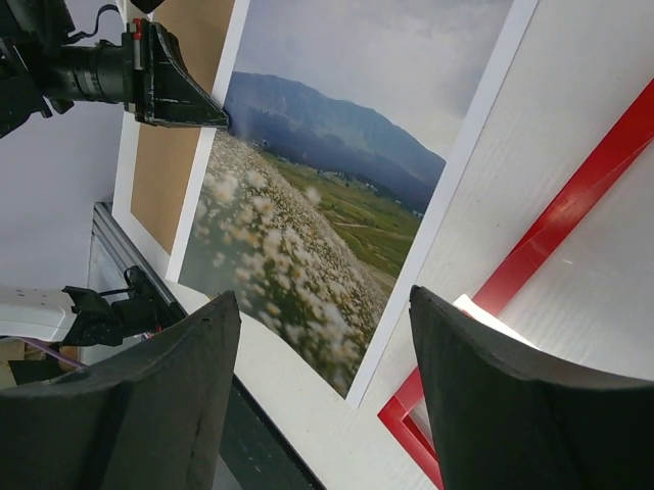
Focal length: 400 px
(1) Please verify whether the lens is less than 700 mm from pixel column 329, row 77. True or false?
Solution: true
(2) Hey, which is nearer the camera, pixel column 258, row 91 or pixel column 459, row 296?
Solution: pixel column 459, row 296
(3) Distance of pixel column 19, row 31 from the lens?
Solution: about 370 mm
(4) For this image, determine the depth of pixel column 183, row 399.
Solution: about 92 mm
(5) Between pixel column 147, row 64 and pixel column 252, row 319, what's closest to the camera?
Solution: pixel column 147, row 64
